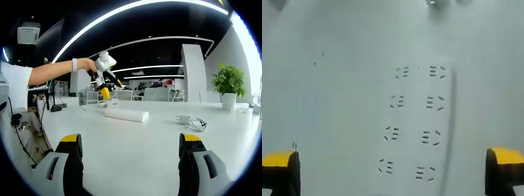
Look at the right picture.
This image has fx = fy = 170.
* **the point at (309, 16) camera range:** 0.459 metres
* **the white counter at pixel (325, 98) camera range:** 0.313 metres
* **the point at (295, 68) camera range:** 0.381 metres
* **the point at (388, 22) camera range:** 0.329 metres
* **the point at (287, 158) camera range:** 0.087 metres
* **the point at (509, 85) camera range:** 0.209 metres
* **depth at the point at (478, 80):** 0.230 metres
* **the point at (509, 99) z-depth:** 0.203 metres
